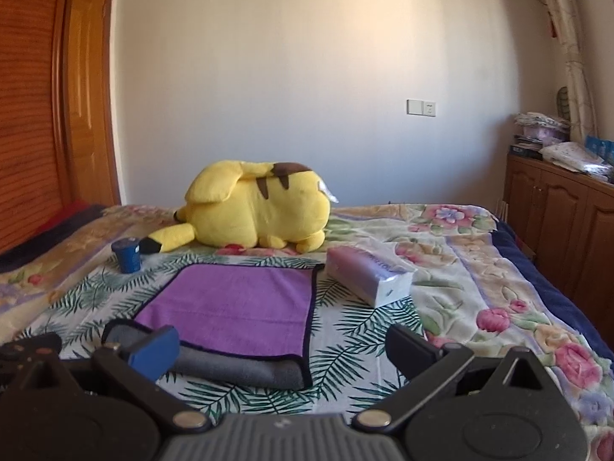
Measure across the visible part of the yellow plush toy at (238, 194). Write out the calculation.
Physical size ≈ 21.2 cm
Endpoints: (238, 161), (238, 244)
Size in the image = 244 - 161 = 83 px
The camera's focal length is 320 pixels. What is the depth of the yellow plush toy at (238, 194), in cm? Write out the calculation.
Distance from the camera = focal length · physical size / size in the image = 320 · 21.2 / 83 = 81.7 cm
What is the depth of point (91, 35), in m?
1.30
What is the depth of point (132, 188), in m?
1.91
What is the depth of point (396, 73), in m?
1.40
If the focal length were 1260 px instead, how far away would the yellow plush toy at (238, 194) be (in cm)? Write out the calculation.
Distance from the camera = focal length · physical size / size in the image = 1260 · 21.2 / 83 = 321.8 cm
